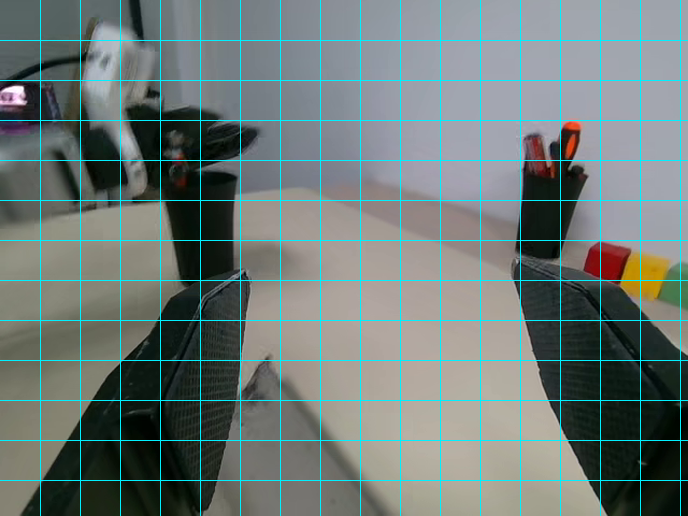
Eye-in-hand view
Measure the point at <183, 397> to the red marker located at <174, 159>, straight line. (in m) 0.341 m
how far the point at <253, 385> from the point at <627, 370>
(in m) 0.256 m
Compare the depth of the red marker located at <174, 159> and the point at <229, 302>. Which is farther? the red marker located at <174, 159>
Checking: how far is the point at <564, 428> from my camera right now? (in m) 0.080 m
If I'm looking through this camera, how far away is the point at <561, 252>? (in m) 0.613 m
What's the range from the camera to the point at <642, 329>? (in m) 0.065 m
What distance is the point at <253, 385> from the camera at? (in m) 0.286 m
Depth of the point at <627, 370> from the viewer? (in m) 0.062 m
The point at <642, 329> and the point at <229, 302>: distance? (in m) 0.072 m
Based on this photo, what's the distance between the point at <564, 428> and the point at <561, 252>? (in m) 0.603 m
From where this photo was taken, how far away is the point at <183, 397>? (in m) 0.062 m
